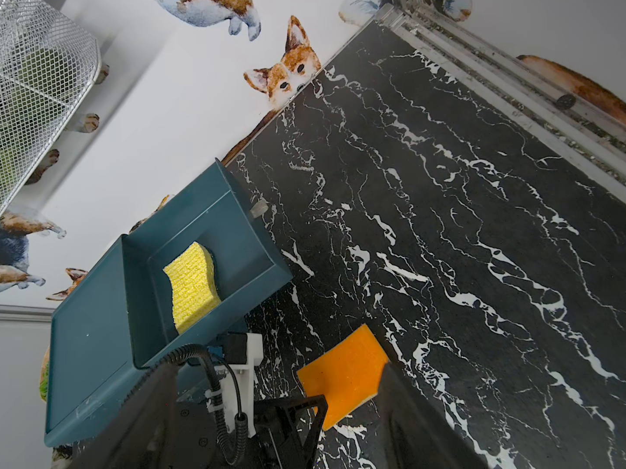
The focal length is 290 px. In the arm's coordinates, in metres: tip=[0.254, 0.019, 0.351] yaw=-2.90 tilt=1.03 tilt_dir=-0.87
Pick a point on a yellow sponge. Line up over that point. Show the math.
Yellow sponge: pixel (193, 284)
Going straight down, the gripper lands at: (449, 358)
Error right in the image ≈ -0.263 m
Error up in the image ≈ 0.082 m
Image right, in the arm's axes = (cos(yaw), sin(yaw)) = (cos(-2.90), sin(-2.90)) = (-0.971, -0.239)
Image up, in the arm's axes = (-sin(yaw), cos(yaw)) = (0.239, -0.971)
Move = error right × image right + error up × image up = -0.263 × (-0.971, -0.239) + 0.082 × (0.239, -0.971) = (0.275, -0.017) m
Target = tip + move = (0.254, 0.019) + (0.275, -0.017) = (0.529, 0.002) m
Length of the move = √(0.275² + (-0.017)²) = 0.276 m
Lined up to begin with (within 0.02 m)? 0.276 ≥ 0.02, so no
